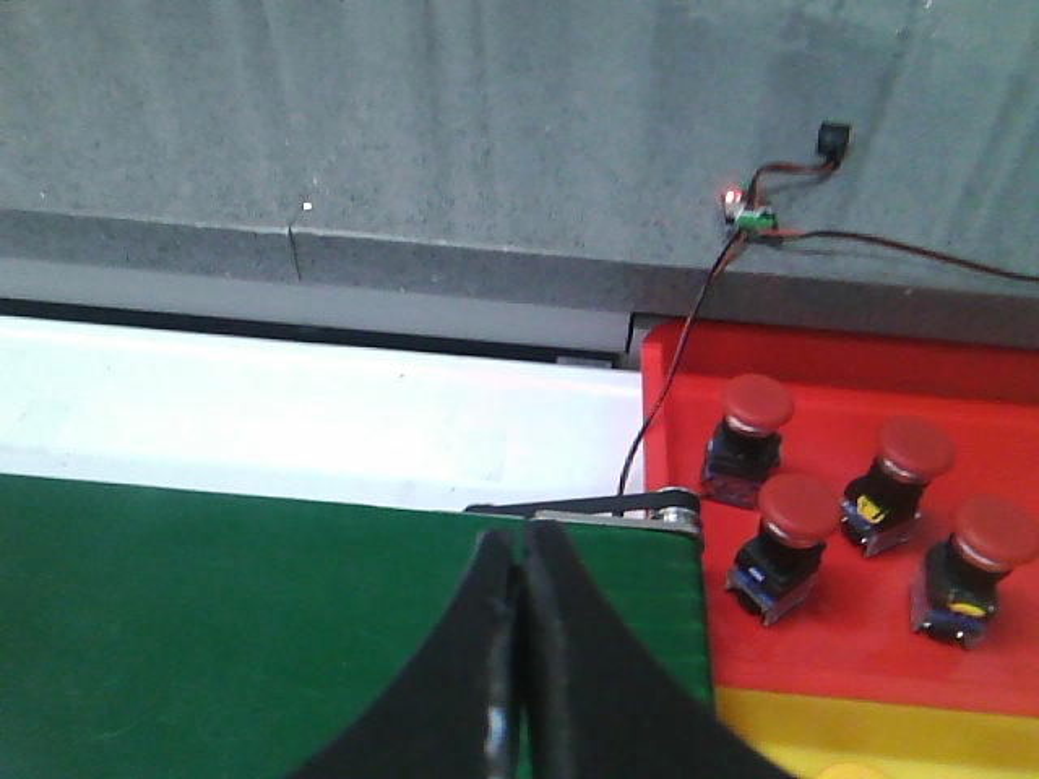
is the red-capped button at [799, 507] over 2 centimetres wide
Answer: Yes.
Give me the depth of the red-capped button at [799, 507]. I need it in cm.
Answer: 36.9
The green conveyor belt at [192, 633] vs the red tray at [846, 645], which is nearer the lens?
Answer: green conveyor belt
